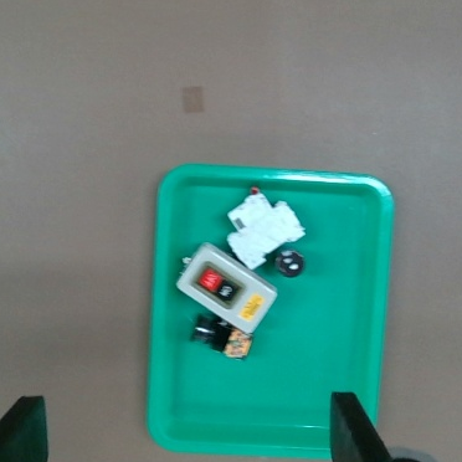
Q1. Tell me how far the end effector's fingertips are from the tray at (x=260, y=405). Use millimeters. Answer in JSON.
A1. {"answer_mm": 446}

